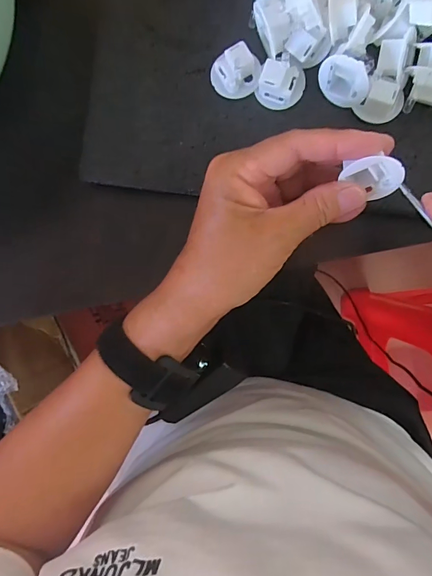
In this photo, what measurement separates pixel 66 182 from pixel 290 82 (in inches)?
6.52

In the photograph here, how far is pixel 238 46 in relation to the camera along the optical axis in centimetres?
24.7

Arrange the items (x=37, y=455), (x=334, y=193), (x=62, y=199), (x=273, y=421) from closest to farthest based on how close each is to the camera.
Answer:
1. (x=334, y=193)
2. (x=37, y=455)
3. (x=62, y=199)
4. (x=273, y=421)

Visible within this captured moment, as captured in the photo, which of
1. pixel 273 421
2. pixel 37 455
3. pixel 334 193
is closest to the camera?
pixel 334 193

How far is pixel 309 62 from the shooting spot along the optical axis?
0.832ft

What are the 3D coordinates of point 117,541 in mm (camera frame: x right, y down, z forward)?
(-54, 138, 212)

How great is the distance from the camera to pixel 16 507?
0.756ft

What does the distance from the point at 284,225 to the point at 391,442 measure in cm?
25.9

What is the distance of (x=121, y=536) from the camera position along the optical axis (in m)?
0.216

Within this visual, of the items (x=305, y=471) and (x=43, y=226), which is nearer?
(x=305, y=471)

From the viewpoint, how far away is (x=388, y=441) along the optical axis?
35.3cm

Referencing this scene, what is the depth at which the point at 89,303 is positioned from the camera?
27.8 cm

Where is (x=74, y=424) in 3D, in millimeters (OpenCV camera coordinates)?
(-86, 83, 238)

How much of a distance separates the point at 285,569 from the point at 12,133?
318 millimetres

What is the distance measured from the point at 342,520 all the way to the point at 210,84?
0.931 feet

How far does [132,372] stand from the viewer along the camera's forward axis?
227mm

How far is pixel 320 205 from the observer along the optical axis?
21.1 centimetres

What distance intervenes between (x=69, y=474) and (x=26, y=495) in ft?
0.083

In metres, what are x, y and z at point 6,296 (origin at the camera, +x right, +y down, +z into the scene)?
(-0.155, 0.007, 0.289)

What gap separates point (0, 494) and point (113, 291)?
14.0 centimetres

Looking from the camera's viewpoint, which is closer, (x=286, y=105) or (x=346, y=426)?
(x=286, y=105)

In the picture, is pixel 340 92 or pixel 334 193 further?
pixel 340 92

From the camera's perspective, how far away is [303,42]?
0.240 m
